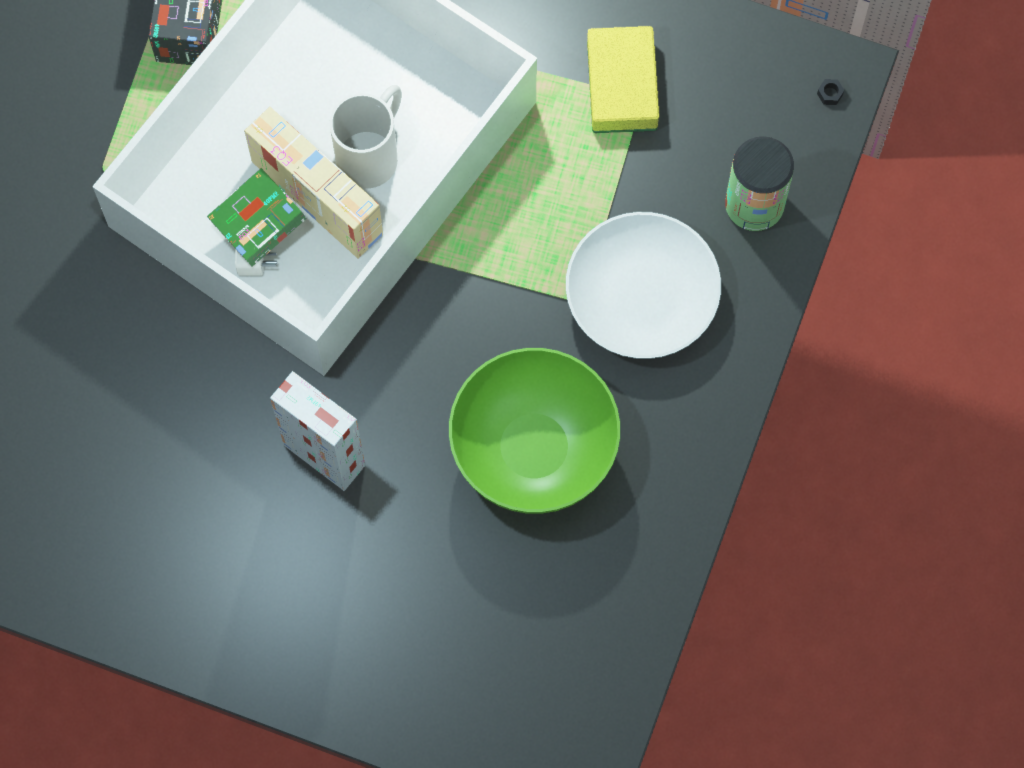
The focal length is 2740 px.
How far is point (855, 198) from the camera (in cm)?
405.2
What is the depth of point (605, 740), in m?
2.88
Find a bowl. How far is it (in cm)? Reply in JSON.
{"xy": [534, 430], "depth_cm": 297.6}
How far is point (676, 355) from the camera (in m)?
3.01
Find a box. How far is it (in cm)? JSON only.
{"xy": [314, 182], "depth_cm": 296.3}
